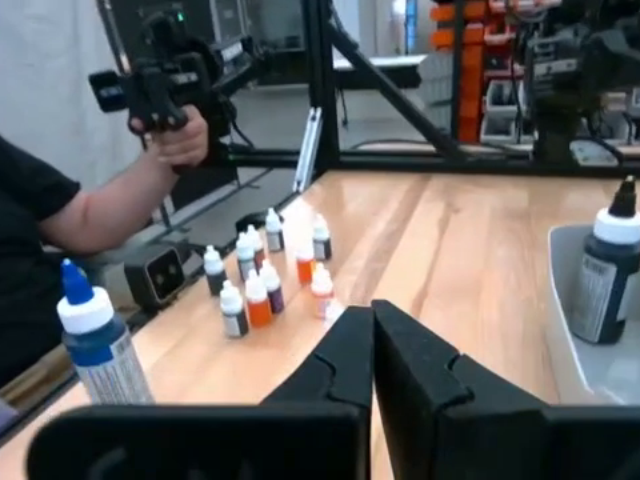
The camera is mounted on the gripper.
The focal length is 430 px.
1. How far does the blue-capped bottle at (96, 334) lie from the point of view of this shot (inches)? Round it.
The blue-capped bottle at (96, 334) sits about 10 inches away.
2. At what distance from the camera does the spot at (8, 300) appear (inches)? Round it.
Maybe 25 inches.
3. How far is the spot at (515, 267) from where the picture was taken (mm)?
Close to 422 millimetres.
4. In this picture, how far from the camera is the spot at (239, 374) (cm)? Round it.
Somewhere near 32 centimetres.
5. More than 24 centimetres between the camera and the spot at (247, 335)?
yes
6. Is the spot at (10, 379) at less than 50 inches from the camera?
yes
